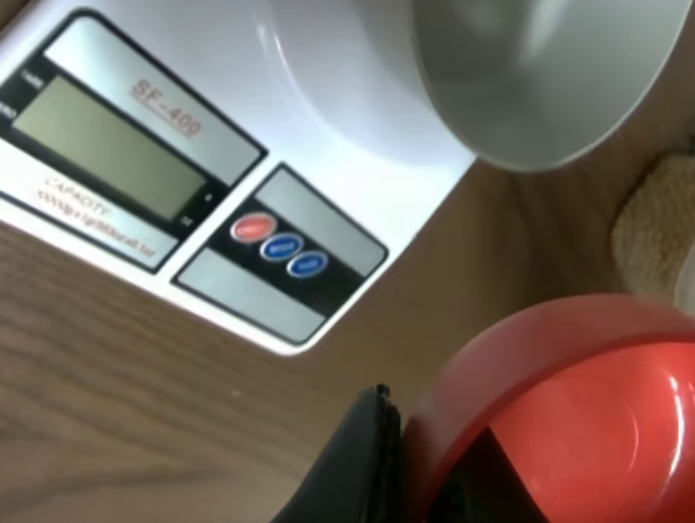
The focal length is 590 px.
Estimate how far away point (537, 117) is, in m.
0.20
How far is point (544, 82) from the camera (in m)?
0.21
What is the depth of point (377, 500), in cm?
6.5
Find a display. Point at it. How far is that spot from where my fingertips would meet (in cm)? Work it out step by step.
Where the fingertips would meet: at (415, 427), depth: about 9.5 cm
Display: at (66, 123), depth: about 15.8 cm
Ahead = object depth - fingertip depth = 15.8 - 9.5 = 6.3 cm
Right of the fingertips: about -9.5 cm
Down from the fingertips: about -5.9 cm
Total distance = sqrt(ahead^2 + right^2 + down^2) = sqrt(6.3^2 + (-9.5)^2 + (-5.9)^2) = 12.8 cm
